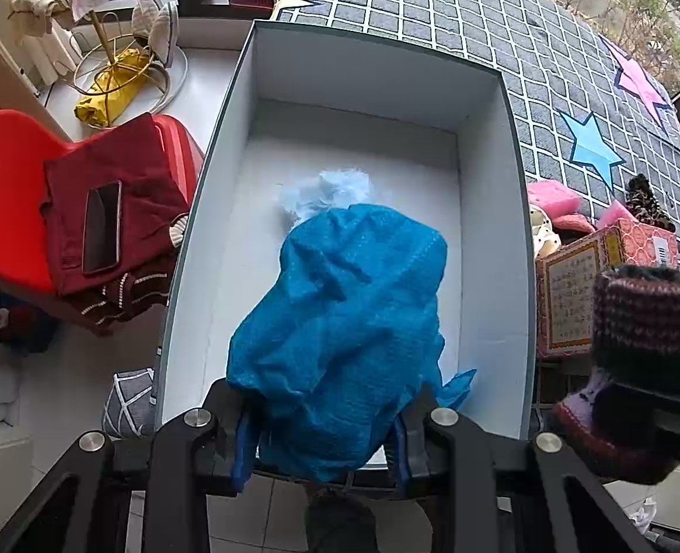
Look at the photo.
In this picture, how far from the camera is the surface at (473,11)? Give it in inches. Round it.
16 in.
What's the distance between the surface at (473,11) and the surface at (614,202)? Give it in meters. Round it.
0.33 m.
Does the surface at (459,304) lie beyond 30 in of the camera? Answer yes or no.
No.
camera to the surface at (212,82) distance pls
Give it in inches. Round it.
37 in.
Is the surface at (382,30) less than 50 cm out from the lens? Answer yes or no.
Yes.
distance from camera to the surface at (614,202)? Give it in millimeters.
310 mm.
